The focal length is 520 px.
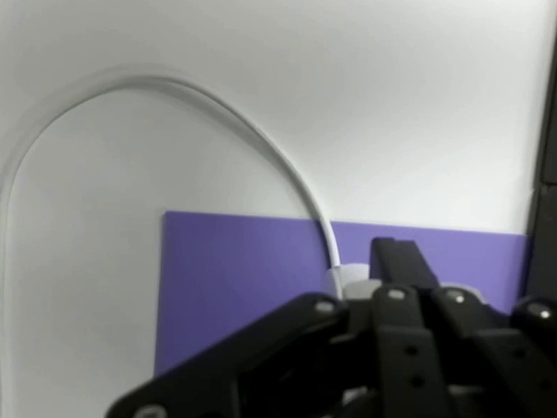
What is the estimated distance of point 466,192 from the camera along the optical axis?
1.157 ft

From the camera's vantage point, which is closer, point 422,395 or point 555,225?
point 422,395

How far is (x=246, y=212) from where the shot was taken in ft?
1.161

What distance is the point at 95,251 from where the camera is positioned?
1.168 feet

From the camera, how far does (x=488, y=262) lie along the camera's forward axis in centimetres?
35.5

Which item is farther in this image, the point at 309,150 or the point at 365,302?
the point at 309,150

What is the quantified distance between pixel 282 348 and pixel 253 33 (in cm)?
28.4

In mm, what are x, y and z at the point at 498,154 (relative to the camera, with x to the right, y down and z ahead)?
(151, -38, 351)

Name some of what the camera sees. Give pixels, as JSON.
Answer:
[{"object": "kettle", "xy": [361, 289]}]

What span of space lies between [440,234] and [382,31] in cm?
14.4

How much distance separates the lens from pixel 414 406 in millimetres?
80

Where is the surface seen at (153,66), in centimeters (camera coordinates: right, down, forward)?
(-8.2, -9.4, 34.8)

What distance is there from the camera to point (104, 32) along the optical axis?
13.69 inches

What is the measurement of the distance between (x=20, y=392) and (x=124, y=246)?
124 mm

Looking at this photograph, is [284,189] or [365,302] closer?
[365,302]

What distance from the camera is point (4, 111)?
35.1cm

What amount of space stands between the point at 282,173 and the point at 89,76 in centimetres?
14.1

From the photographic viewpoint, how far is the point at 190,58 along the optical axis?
0.348 meters
